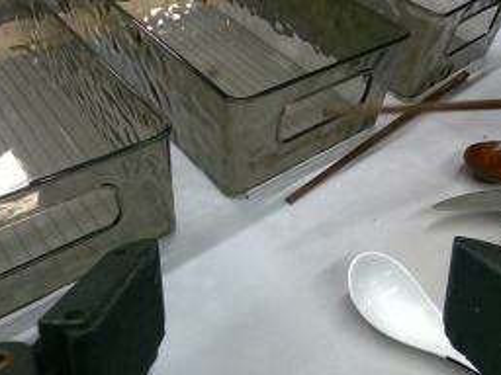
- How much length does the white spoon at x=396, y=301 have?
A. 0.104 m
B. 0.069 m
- B. 0.069 m
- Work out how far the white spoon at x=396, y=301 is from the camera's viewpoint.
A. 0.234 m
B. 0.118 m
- A. 0.234 m
